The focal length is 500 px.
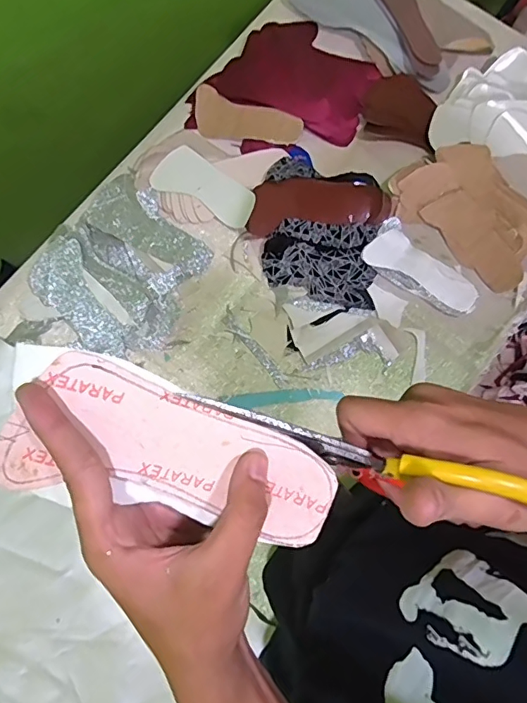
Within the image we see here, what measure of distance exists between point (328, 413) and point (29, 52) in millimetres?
891

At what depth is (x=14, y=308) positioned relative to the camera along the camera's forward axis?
2.292 feet

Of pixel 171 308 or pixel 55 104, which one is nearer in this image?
pixel 171 308

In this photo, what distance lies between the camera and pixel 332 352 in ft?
2.275

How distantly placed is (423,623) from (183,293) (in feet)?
1.738

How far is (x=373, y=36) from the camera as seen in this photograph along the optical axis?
2.548ft

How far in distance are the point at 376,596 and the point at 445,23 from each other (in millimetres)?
850

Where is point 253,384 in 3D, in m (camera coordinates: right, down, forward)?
(-0.014, 0.045, 0.689)

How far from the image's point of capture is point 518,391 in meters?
1.446

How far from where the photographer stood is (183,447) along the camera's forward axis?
0.253 meters

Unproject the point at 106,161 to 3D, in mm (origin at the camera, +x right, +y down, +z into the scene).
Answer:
(-386, -468, 1239)

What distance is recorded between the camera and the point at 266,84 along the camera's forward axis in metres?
0.762

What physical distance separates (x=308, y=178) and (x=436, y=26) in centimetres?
34.3

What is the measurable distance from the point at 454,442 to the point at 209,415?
0.124 meters

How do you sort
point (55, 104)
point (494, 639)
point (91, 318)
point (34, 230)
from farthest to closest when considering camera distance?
point (34, 230)
point (55, 104)
point (91, 318)
point (494, 639)

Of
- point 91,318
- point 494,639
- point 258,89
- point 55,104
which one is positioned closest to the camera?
point 494,639

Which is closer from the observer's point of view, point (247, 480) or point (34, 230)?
point (247, 480)

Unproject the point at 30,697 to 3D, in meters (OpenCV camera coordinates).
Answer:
(-0.270, 0.402, 0.583)

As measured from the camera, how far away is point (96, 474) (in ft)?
0.770

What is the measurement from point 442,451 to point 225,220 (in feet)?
1.780

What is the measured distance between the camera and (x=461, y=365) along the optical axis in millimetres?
704

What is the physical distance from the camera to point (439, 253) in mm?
738
